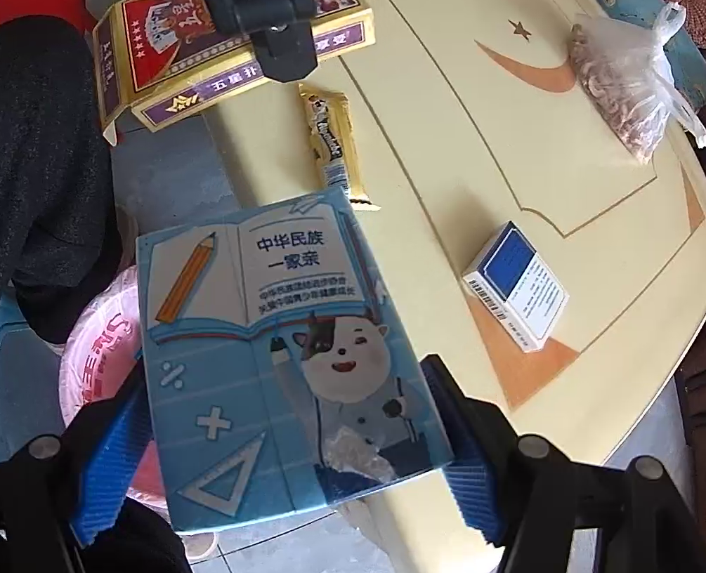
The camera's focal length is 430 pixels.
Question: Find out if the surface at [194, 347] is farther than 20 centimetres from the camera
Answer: no

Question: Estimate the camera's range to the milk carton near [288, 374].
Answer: approx. 9.4 centimetres

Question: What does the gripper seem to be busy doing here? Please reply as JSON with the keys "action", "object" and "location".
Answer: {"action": "holding or moving", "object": "light blue carton with a cartoon cow", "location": "over the edge of a cream-colored table"}

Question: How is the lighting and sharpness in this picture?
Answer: Bright daylight, slightly soft focus

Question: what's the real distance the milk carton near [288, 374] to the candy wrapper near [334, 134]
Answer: approx. 23.2 centimetres

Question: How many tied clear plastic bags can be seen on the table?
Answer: There is one tied clear plastic bag on the table.

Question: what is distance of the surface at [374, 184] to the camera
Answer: approx. 31.7 centimetres

